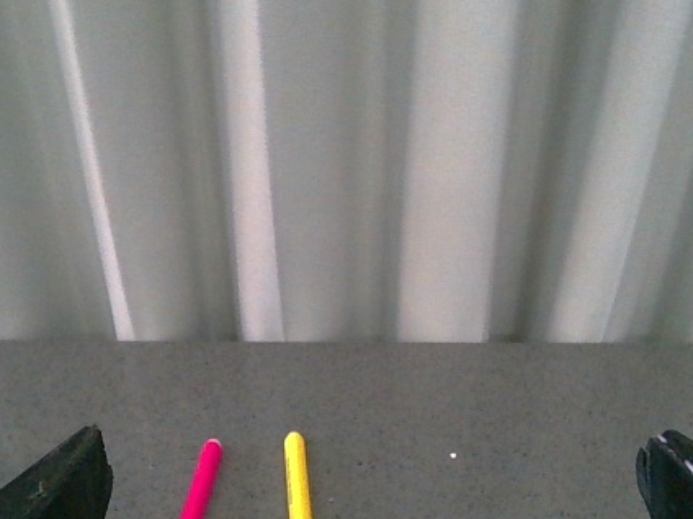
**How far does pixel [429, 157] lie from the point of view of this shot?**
Along the camera's viewing axis, pixel [429, 157] is 58.3 cm out.

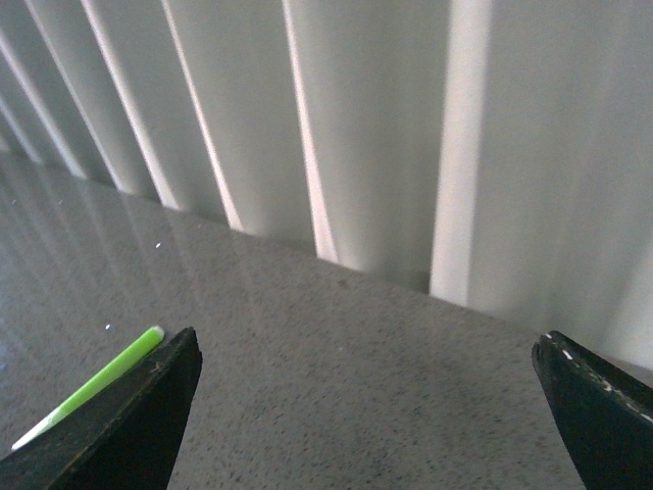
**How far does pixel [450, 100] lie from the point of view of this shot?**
Along the camera's viewing axis, pixel [450, 100] is 28.4 cm out.

